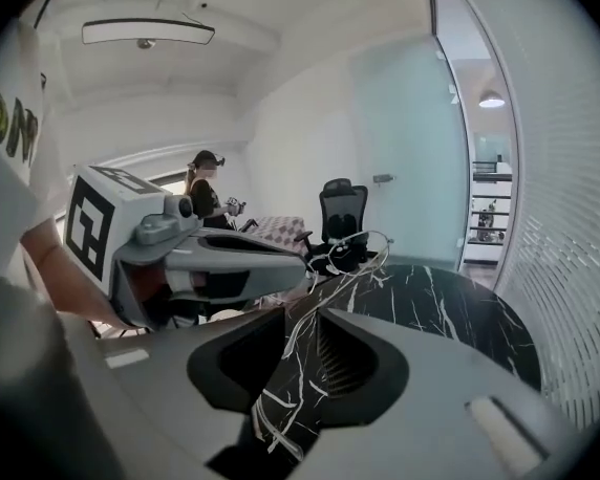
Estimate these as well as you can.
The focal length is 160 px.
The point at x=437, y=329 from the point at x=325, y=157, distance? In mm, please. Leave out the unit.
1812
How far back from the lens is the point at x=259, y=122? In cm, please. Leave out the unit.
203.2
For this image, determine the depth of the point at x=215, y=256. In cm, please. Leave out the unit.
9.8
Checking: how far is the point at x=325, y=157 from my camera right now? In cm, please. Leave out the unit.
167.6
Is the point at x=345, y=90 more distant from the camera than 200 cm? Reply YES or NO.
NO
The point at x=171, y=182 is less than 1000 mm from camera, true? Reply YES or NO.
NO
